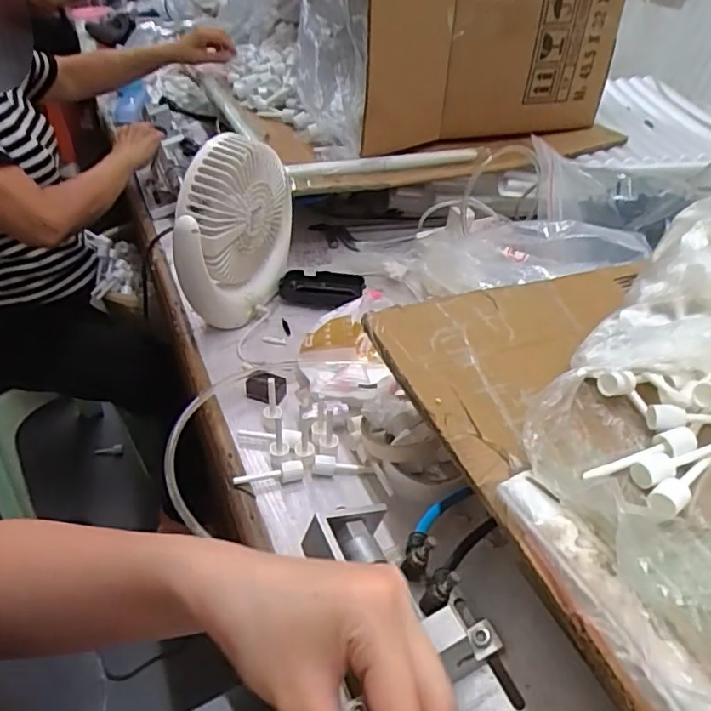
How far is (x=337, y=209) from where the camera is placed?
3.299 feet

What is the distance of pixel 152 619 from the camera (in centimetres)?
28.0

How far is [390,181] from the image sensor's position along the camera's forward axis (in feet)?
2.766

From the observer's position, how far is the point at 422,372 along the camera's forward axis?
1.515 ft

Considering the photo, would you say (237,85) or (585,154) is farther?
(237,85)

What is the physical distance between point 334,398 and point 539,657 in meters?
0.320

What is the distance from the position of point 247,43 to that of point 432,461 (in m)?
1.019

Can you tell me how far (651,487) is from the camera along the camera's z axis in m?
0.362

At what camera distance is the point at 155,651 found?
109.7 centimetres

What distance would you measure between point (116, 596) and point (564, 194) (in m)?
0.866

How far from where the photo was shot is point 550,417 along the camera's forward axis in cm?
41.0

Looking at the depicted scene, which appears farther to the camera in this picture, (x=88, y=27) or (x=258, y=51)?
(x=88, y=27)

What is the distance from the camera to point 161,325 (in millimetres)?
1106

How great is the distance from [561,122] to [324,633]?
3.238ft

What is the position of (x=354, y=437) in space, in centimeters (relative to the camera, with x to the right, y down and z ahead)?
(-0.1, 8.2, 58.1)

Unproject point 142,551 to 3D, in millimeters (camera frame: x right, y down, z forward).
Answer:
(-106, 97, 288)

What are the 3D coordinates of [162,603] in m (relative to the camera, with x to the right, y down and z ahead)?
(-0.089, 0.114, 0.268)

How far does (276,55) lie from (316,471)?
86.6cm

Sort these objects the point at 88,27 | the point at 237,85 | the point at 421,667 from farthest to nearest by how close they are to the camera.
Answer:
the point at 88,27 → the point at 237,85 → the point at 421,667

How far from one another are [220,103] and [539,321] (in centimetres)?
75.6

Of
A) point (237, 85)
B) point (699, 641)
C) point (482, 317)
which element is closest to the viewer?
point (699, 641)

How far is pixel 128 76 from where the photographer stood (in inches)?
42.99

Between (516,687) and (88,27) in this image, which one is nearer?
(516,687)
